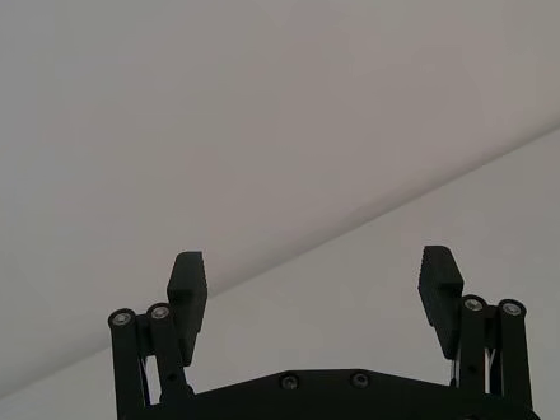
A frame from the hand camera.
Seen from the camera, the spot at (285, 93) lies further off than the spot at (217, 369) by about 59 millimeters.
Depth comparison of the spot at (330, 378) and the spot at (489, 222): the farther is the spot at (489, 222).
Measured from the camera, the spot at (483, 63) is 444 millimeters away.
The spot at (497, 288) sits 296 millimeters from the camera.
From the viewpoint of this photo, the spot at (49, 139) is 312 millimeters away.
